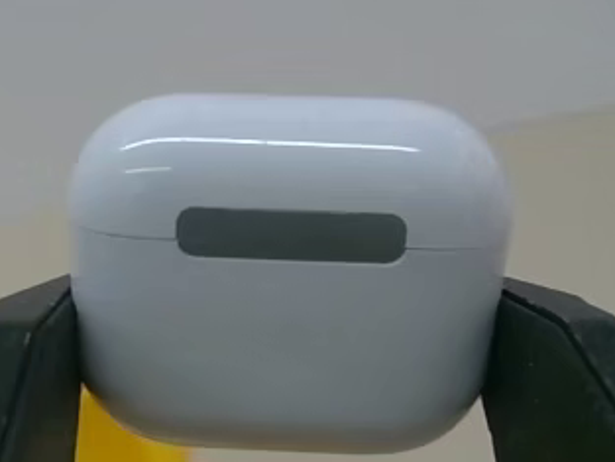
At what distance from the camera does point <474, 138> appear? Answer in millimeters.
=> Approx. 89 mm.
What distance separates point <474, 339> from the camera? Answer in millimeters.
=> Approx. 89 mm.
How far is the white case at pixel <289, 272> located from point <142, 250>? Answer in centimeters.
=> Approx. 1.6 cm.
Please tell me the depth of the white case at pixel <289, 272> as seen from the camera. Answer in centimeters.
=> Approx. 8.4 cm.
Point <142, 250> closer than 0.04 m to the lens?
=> No.
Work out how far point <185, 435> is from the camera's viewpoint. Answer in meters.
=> Approx. 0.090 m.
